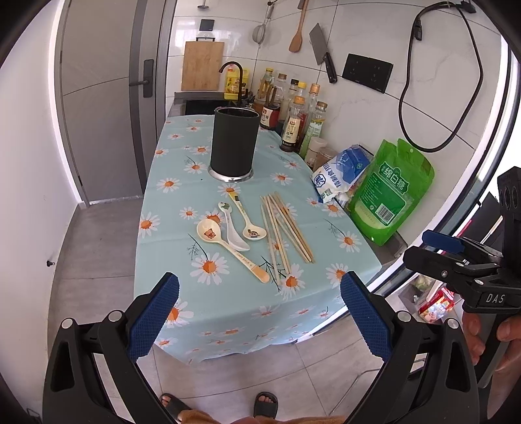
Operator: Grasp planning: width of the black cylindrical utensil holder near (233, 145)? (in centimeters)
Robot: roughly 10 cm
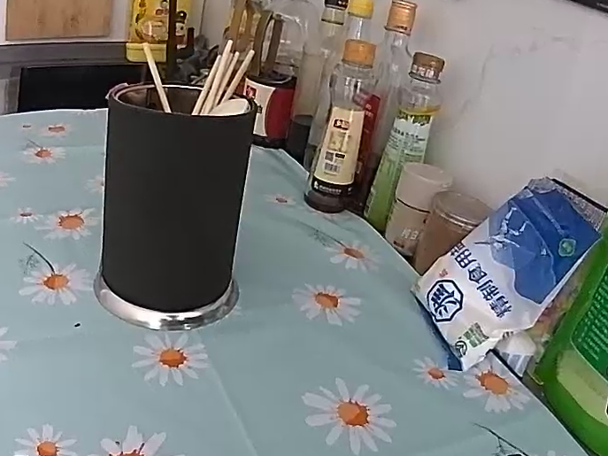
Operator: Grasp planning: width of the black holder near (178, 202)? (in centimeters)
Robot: roughly 10 cm
